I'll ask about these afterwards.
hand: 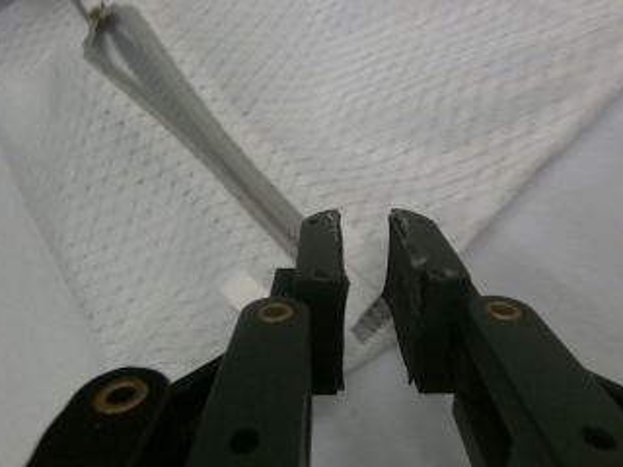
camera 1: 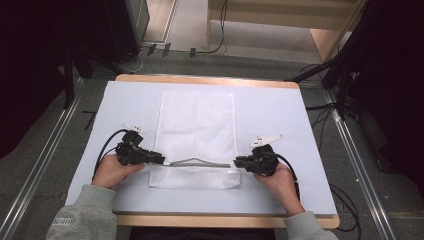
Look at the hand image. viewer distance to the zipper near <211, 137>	6.0 inches
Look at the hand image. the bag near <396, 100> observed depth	6.1 inches
